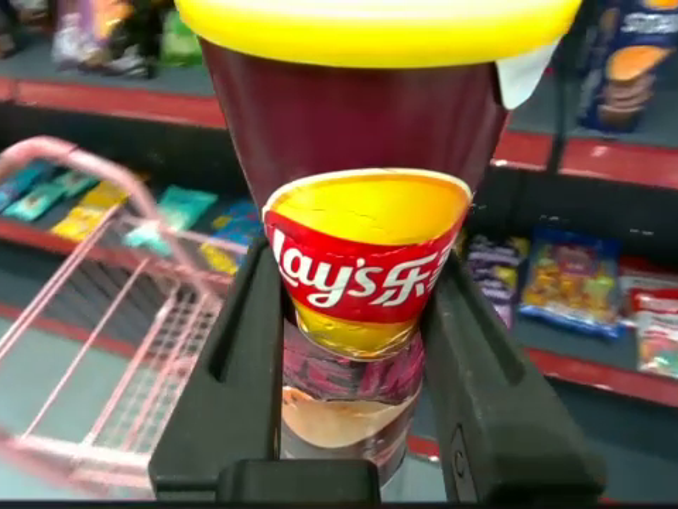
I'd like the distance from the camera to the spot at [154, 258]. I need it in cm.
Answer: 101.4
I'd like the distance from the camera to the spot at [616, 437]. I need it in cm.
Answer: 111.5
I'd like the distance from the camera to the spot at [36, 194]. I need it in cm.
Answer: 117.8
I'd like the distance from the camera to the spot at [626, 284]. I need it in cm.
Answer: 89.2
